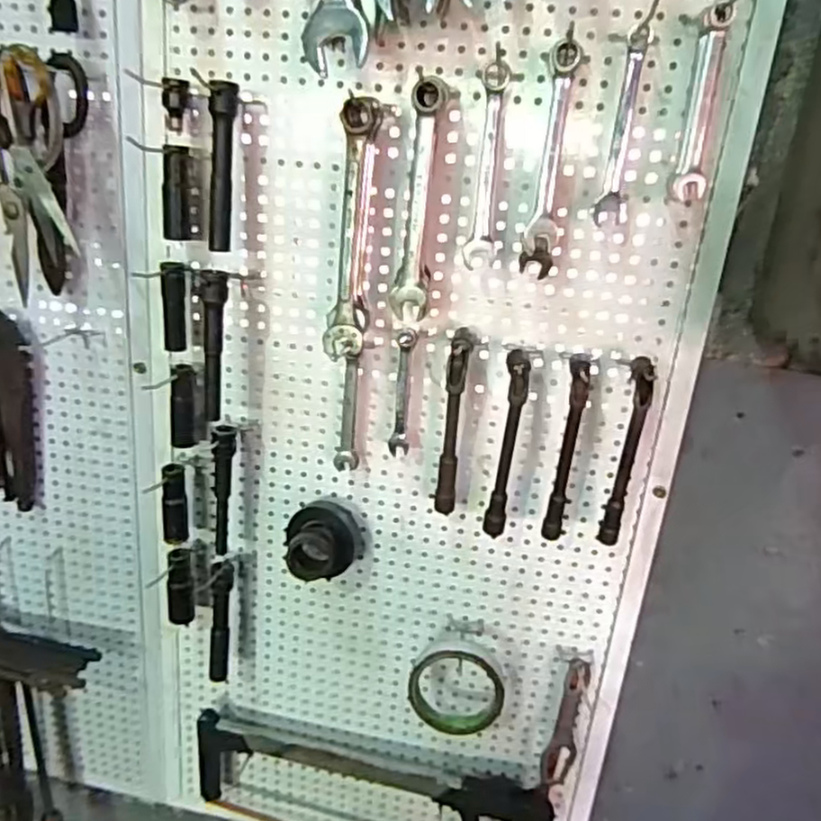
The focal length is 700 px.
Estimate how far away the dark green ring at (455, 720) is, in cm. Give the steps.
Edges: (408, 692), (505, 692)
Actual span parallel to the image plane ~ 9.1 cm
Apparent span = 505 - 408 = 97 px
Depth = focal length * actual span / apparent span = 700 * 9.1 / 97 = 65.7 cm
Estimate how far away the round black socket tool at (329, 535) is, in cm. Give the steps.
Edges: (325, 499), (325, 580)
Actual span parallel to the image plane ~ 7.7 cm
Apparent span = 580 - 499 = 81 px
Depth = focal length * actual span / apparent span = 700 * 7.7 / 81 = 66.5 cm
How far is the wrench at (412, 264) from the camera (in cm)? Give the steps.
Edges: (429, 76), (406, 328)
Actual span parallel to the image plane ~ 19.1 cm
Apparent span = sqrt((429 - 406)**2 + (328 - 76)**2) = 253 px
Depth = focal length * actual span / apparent span = 700 * 19.1 / 253 = 52.8 cm
